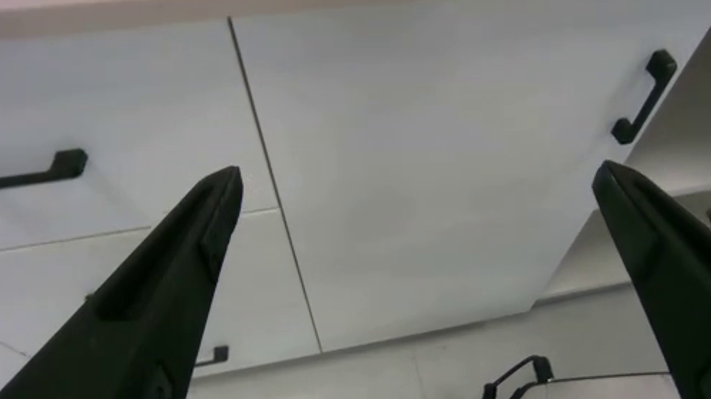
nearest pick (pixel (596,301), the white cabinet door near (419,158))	The white cabinet door near (419,158)
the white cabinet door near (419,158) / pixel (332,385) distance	0.597 m
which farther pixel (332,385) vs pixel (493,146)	Pixel (332,385)
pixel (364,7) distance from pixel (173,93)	0.150 m
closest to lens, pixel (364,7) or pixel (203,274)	Pixel (203,274)
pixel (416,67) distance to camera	0.357 m
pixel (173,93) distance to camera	0.346 m
